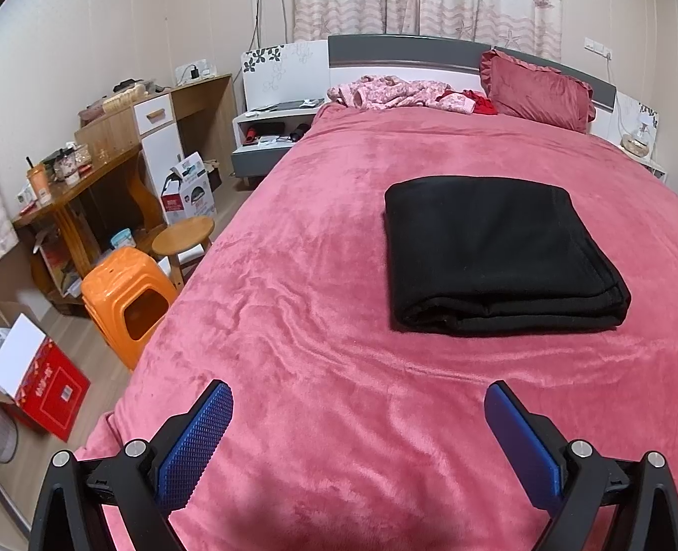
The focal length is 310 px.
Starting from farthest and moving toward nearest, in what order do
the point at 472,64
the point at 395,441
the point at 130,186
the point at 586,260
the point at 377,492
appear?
1. the point at 472,64
2. the point at 130,186
3. the point at 586,260
4. the point at 395,441
5. the point at 377,492

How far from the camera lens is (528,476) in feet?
0.20

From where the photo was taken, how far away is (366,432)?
0.749 ft

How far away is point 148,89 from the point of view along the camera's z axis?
1094 millimetres

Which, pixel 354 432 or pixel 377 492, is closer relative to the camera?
pixel 377 492

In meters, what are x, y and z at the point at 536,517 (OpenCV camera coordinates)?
(0.151, 0.187, 0.146)

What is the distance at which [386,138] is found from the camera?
2.583 feet

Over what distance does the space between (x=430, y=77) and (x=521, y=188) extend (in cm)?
143.9

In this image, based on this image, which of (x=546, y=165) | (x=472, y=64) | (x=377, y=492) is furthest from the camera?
(x=472, y=64)

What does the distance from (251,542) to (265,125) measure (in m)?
1.85

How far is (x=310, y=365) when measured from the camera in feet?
0.93

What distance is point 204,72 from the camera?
155.6 centimetres

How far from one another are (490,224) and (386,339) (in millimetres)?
178

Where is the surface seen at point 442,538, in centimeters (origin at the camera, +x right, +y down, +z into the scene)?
(7.1, 18.7, 15.1)

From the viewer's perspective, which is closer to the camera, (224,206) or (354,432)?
(354,432)

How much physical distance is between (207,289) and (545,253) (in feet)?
1.34

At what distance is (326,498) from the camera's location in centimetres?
18.7

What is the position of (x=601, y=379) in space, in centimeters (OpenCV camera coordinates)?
(27.4, 10.4, 22.2)

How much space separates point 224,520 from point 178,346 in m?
0.20

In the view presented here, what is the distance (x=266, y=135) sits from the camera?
1.65 meters

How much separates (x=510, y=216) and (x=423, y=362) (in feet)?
0.69

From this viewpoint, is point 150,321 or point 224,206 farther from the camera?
point 224,206

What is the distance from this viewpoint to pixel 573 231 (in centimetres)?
30.7
